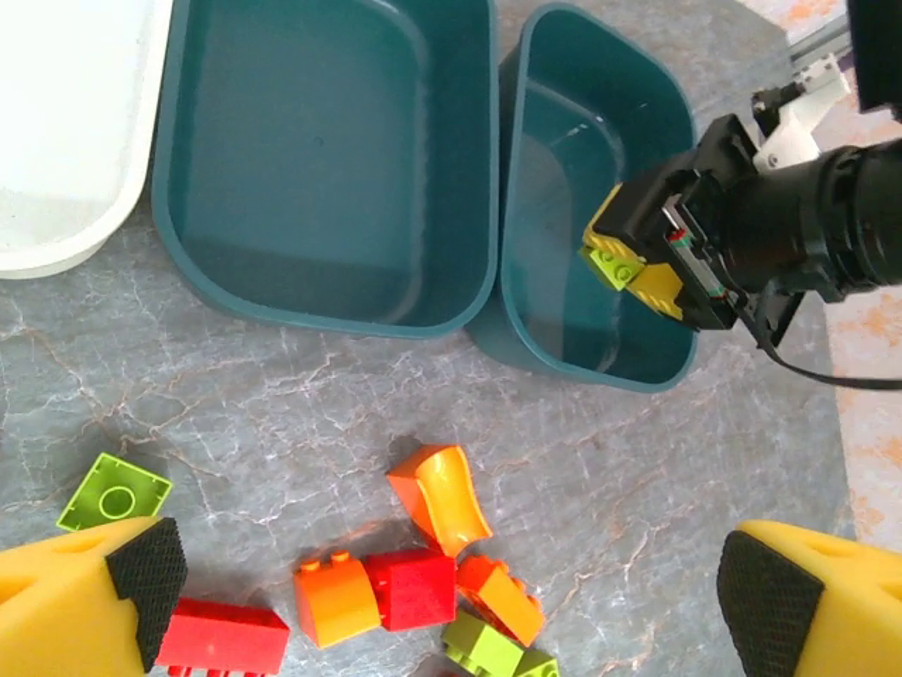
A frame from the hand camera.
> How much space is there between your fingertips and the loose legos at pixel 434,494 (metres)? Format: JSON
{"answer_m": 0.212}
